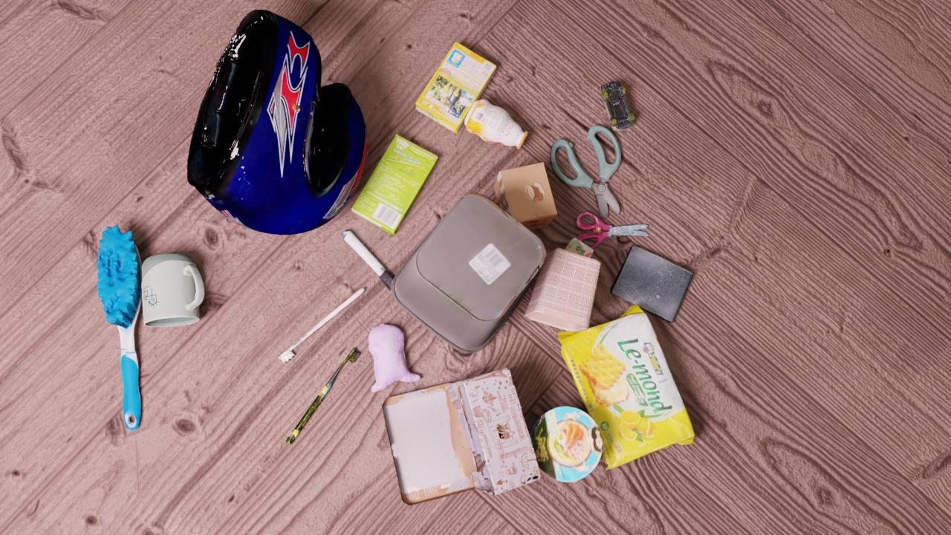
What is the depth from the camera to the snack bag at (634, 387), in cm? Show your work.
Edge pixels: (602, 323), (652, 452)
Physical size across the view ≈ 22.9 cm
Size in pixels = √((652 - 602)² + (452 - 323)²) = 138 px
Focal length ≈ 680 px
Distance from the camera = focal length · physical size / size in pixels = 680 · 22.9 / 138 = 112.8 cm
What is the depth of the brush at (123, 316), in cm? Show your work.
Edge pixels: (125, 231), (128, 430)
Physical size across the view ≈ 31.6 cm
Size in pixels = √((128 - 125)² + (430 - 231)²) = 199 px
Distance from the camera = focal length · physical size / size in pixels = 680 · 31.6 / 199 = 108.0 cm
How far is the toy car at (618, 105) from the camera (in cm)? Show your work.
Edge pixels: (611, 81), (625, 129)
Physical size across the view ≈ 9.0 cm
Size in pixels = √((625 - 611)² + (129 - 81)²) = 50 px
Distance from the camera = focal length · physical size / size in pixels = 680 · 9.0 / 50 = 122.4 cm
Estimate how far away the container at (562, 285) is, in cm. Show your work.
Edge pixels: (578, 254), (554, 327)
Physical size across the view ≈ 12.3 cm
Size in pixels = √((578 - 554)² + (327 - 254)²) = 77 px
Distance from the camera = focal length · physical size / size in pixels = 680 · 12.3 / 77 = 108.6 cm
